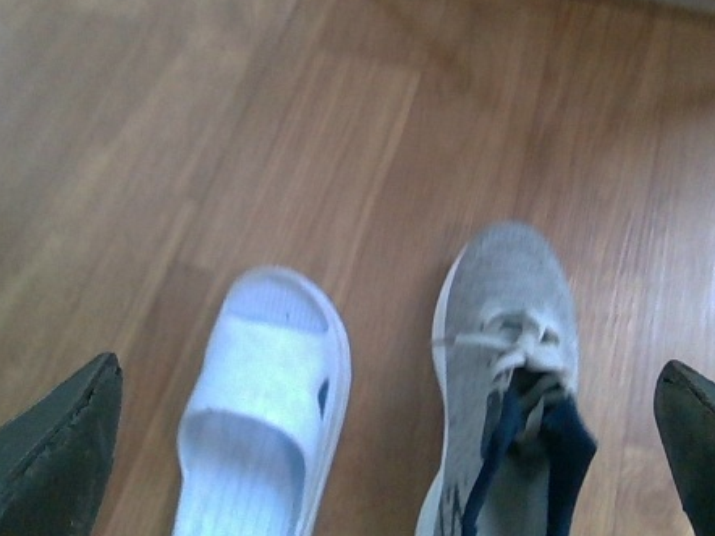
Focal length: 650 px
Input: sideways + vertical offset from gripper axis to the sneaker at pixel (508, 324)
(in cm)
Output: right 9.9cm and down 18.2cm
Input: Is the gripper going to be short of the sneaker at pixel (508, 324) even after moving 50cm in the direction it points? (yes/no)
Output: no
